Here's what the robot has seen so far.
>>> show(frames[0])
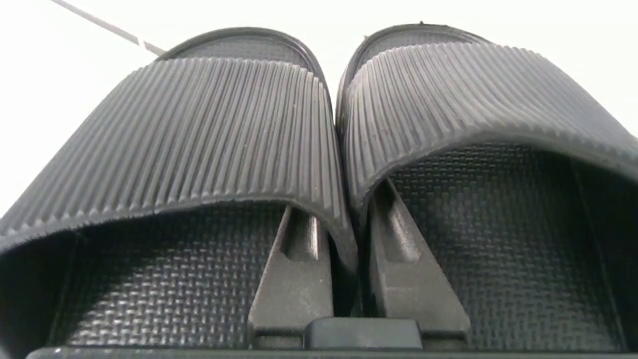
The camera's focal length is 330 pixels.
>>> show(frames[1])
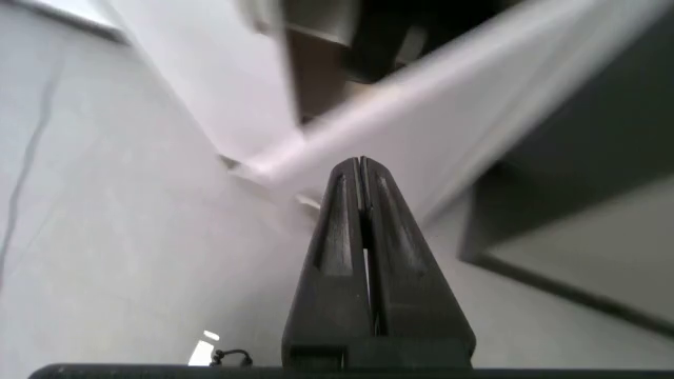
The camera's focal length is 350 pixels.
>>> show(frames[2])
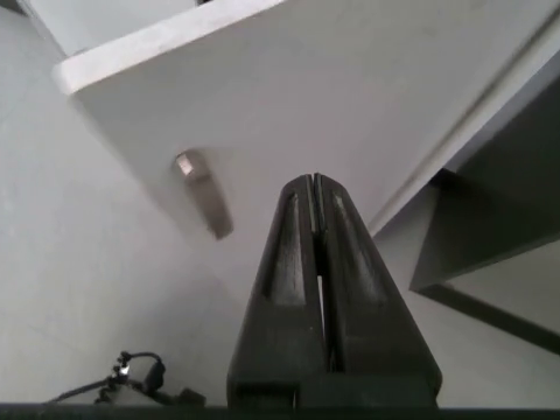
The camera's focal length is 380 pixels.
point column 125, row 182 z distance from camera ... 110.1 cm
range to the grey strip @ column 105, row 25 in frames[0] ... 33.9 cm
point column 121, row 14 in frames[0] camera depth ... 33.7 cm
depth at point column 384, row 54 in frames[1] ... 44.6 cm
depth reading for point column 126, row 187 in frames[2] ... 109.4 cm
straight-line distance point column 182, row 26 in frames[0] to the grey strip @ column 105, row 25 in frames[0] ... 9.3 cm
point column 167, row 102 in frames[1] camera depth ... 123.8 cm
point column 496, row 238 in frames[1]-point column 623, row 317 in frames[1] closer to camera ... Point column 496, row 238 in frames[1]
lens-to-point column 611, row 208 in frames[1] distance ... 48.1 cm
